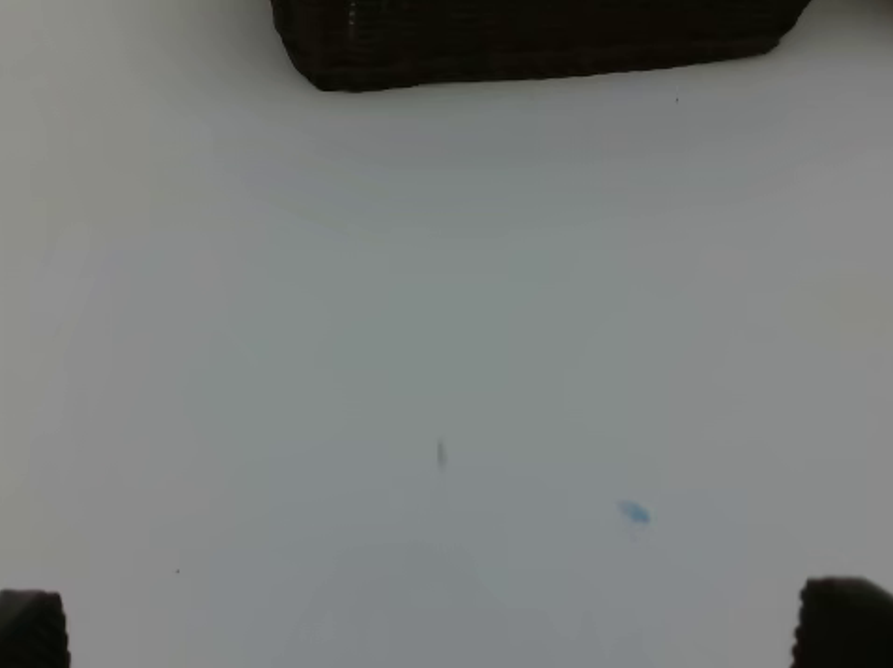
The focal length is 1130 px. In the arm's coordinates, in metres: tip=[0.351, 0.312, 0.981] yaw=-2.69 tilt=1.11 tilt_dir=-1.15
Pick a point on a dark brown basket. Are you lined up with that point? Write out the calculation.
Dark brown basket: pixel (540, 6)
Spot straight below the gripper: below the picture
Offset right in the picture ≈ 0.071 m
Offset up in the picture ≈ 0.377 m
Picture right, in the arm's axes = (cos(yaw), sin(yaw)) = (cos(-2.69), sin(-2.69)) = (-0.900, -0.436)
Picture up, in the arm's axes = (-sin(yaw), cos(yaw)) = (0.436, -0.900)
Move = offset right * picture right + offset up * picture up = 0.071 * (-0.900, -0.436) + 0.377 * (0.436, -0.900) = (0.100, -0.370) m
Target = tip + move = (0.351, 0.312) + (0.100, -0.370) = (0.451, -0.058) m
Distance to move = sqrt(0.100^2 + (-0.370)^2) = 0.383 m
Lined up (within 0.02 m)? 0.383 >= 0.02, so no
